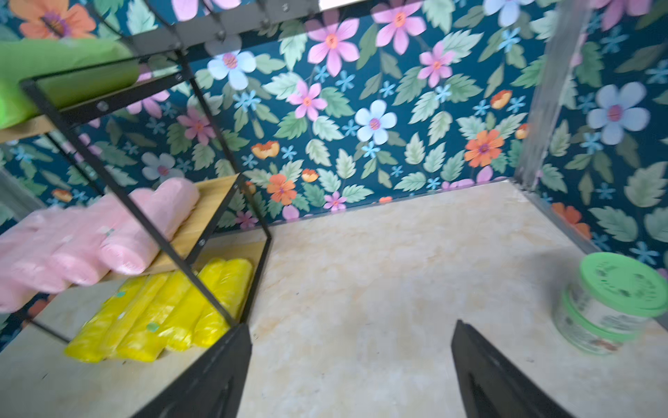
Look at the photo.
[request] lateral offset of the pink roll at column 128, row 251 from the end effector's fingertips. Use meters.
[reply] left: 0.251 m
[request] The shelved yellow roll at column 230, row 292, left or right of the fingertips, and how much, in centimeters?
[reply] left: 19.7 cm
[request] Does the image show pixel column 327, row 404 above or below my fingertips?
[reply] below
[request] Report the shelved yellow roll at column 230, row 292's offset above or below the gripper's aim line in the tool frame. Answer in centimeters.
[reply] down: 21.5 cm
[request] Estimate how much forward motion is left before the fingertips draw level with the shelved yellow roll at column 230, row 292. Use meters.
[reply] 0.228 m
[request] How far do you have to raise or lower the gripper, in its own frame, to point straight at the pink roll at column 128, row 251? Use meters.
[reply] down: 0.078 m
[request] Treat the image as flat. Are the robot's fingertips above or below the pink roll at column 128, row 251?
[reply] below
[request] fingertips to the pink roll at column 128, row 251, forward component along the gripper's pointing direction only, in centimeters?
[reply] 15.2 cm
